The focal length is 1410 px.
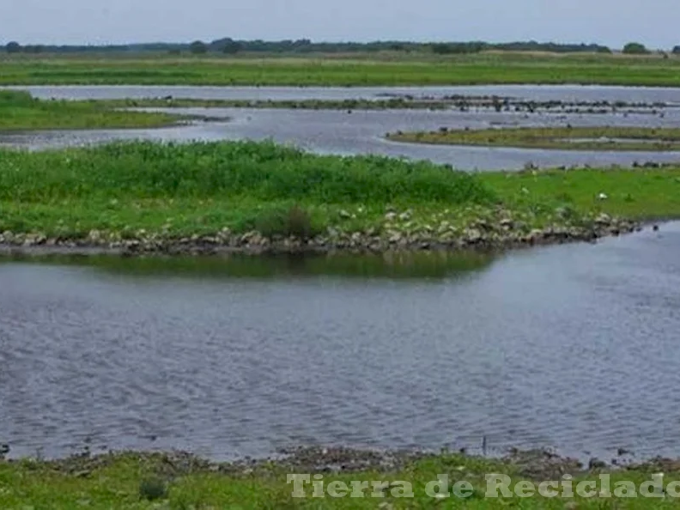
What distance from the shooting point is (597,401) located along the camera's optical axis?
18.3 meters

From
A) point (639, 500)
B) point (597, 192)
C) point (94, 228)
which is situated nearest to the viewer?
point (639, 500)

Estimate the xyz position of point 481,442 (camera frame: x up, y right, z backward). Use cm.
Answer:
(-215, 162, -1616)

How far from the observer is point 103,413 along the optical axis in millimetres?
17446

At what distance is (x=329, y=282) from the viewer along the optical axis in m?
28.8

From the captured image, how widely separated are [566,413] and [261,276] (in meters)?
12.8

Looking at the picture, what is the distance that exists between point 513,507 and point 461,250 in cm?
2072

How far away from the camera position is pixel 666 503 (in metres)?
12.5

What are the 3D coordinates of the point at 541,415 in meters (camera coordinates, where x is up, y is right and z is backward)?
(-1.99, 2.50, -17.54)

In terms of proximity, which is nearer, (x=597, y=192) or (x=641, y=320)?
(x=641, y=320)

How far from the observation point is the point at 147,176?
38.5 m

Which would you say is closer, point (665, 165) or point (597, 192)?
point (597, 192)

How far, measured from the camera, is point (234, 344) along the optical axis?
21871 millimetres

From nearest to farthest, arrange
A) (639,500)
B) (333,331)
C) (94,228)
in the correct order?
(639,500) < (333,331) < (94,228)

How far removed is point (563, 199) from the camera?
3862cm

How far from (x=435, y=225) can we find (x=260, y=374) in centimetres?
1510

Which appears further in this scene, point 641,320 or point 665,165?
point 665,165

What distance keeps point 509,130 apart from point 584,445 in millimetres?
55156

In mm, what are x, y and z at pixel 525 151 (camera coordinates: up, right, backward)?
(4380, 7832, -59673)

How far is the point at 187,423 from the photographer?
16961 mm

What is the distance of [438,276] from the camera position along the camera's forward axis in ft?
97.0

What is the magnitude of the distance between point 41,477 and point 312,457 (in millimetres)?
2901

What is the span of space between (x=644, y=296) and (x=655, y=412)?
31.9 feet
